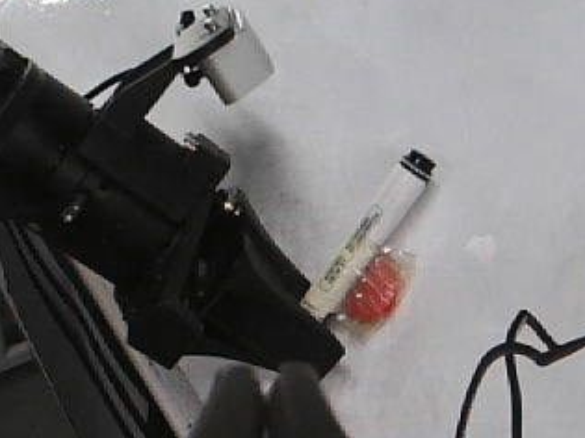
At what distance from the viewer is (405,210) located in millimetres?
387

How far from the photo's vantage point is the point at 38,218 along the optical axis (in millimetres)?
339

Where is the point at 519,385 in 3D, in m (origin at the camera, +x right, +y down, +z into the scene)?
(0.087, 0.064, 0.355)

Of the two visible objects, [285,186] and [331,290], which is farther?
[285,186]

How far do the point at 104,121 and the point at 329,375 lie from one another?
0.506ft

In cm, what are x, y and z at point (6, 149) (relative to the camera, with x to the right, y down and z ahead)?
(-10.3, -2.5, 32.3)

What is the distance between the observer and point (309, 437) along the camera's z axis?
94mm

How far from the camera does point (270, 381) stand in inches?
15.25

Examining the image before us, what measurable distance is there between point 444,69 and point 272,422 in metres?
0.33

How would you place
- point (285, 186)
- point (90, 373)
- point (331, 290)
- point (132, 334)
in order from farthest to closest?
point (90, 373), point (285, 186), point (331, 290), point (132, 334)

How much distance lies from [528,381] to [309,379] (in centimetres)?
26.4

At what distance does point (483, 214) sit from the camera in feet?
1.25

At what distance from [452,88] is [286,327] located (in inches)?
5.23

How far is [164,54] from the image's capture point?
339 mm

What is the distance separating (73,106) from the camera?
33.5 centimetres

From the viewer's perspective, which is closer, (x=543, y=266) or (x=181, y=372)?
(x=543, y=266)

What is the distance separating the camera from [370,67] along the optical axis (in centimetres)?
43.6

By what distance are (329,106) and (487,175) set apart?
9.6 cm

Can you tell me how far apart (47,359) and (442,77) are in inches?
22.50

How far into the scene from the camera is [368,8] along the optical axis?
445mm

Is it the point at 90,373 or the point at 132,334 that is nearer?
the point at 132,334

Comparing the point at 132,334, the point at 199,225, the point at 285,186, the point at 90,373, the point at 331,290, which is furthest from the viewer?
the point at 90,373

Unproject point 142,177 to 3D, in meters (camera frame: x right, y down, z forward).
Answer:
(-0.056, -0.016, 0.338)
